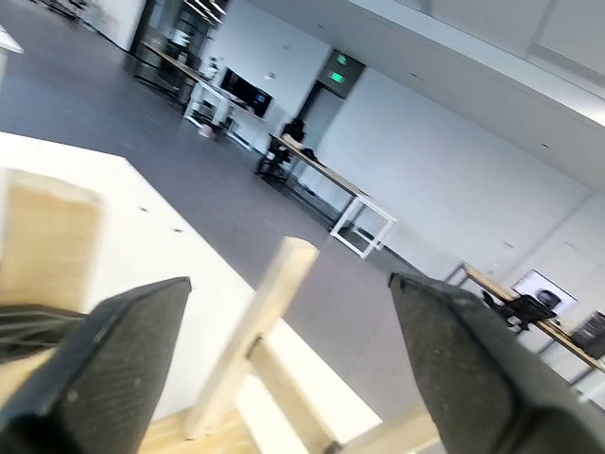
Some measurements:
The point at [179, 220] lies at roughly 0.591 m from the camera.
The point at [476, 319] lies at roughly 0.064 m from the camera.
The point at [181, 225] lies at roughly 0.582 m from the camera.
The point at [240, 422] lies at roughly 0.309 m from the camera.
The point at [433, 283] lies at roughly 0.081 m from the camera.
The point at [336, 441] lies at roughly 0.192 m from the camera.
